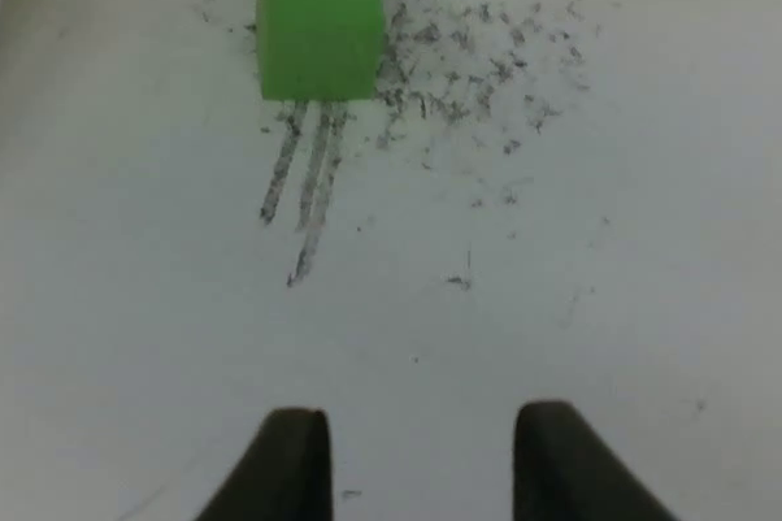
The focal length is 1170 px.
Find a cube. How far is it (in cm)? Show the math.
Position in the image: (321, 26)
Endpoints: (256, 22), (383, 22)
Span in pixels = 383 - 256 = 127 px
Real span ≈ 3.7 cm
Distance from the camera = focal length · real span / span in pixels = 1170 · 3.7 / 127 = 34.1 cm
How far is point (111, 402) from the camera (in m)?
0.302
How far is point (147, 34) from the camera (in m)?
0.373
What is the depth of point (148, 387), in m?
0.305
